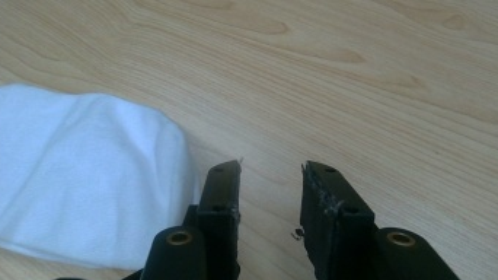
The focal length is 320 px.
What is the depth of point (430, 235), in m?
0.145
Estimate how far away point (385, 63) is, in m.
0.187
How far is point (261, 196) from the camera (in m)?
0.154
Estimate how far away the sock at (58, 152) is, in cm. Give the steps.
Actual size ≈ 8.8 cm
Endpoints: (33, 256), (73, 95)
Size in pixels = √((73 - 33)² + (256 - 95)²) = 166 px
Distance from the camera = focal length × actual size / size in pixels = 320 × 8.8 / 166 = 17.0 cm
